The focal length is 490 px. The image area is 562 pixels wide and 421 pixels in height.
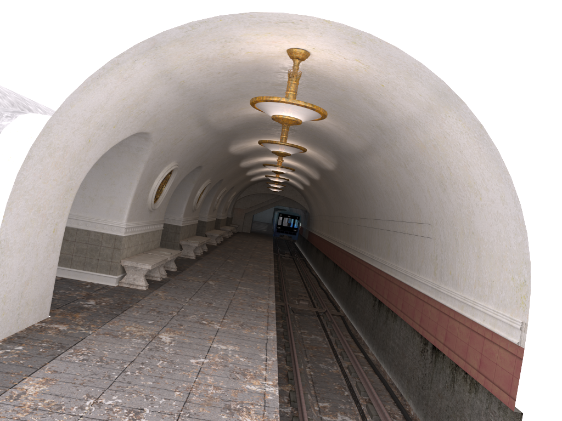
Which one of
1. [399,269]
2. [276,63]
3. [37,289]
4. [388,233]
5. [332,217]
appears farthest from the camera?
[332,217]

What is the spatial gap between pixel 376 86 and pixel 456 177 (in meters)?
1.62

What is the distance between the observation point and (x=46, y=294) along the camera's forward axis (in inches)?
253

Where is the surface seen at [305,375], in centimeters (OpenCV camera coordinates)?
(48, 317, 933)

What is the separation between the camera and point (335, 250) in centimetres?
2017

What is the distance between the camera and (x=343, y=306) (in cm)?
1653

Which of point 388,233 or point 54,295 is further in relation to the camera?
point 388,233

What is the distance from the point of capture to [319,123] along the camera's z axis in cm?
1037

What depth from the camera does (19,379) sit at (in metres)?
4.51

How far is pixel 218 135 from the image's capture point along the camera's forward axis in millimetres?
11621

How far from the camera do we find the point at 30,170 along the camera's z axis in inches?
206

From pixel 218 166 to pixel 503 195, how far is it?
39.1 feet

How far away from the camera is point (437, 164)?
22.7 feet

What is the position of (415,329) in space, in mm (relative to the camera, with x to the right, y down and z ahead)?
(2379, 2108, 8595)

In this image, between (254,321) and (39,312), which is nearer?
(39,312)

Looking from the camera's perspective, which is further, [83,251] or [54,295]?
[83,251]

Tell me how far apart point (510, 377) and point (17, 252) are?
221 inches

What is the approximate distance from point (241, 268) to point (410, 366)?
23.8 feet

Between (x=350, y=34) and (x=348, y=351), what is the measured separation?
767 cm

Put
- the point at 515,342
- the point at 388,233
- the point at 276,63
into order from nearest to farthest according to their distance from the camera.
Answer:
the point at 515,342 → the point at 276,63 → the point at 388,233

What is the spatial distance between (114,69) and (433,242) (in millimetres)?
5621

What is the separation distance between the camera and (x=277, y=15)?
5.13m

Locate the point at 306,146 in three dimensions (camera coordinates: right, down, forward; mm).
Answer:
(736, -1859, 14030)
